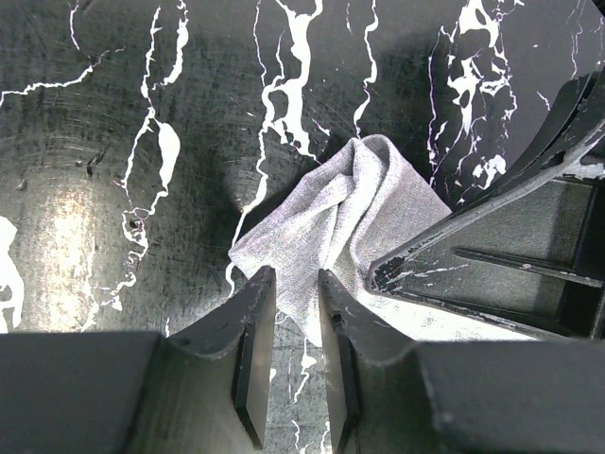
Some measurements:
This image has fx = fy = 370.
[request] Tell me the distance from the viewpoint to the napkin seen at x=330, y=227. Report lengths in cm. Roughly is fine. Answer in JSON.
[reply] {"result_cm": 17}
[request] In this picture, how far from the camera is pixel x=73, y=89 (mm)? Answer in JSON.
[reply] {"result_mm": 143}
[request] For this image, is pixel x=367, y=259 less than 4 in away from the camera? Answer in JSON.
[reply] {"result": false}
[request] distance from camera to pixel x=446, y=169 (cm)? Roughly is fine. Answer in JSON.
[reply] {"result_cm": 21}
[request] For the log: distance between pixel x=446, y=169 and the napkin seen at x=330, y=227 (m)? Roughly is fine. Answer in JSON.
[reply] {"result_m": 0.09}
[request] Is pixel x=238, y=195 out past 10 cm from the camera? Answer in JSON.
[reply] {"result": true}
